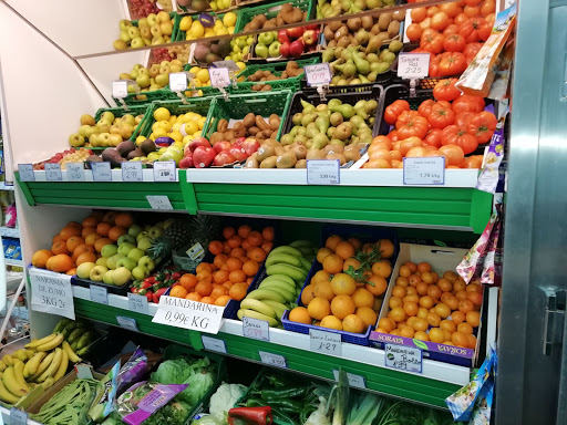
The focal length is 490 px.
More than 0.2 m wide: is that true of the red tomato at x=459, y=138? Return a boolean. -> false
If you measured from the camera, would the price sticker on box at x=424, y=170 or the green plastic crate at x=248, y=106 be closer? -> price sticker on box
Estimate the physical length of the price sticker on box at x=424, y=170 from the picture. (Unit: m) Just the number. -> 0.10
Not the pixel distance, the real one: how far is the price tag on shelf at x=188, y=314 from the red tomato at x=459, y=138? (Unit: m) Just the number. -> 0.99
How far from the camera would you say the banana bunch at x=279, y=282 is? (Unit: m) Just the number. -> 1.63
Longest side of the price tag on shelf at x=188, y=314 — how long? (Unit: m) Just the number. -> 0.21
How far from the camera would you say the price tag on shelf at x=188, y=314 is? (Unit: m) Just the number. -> 1.60
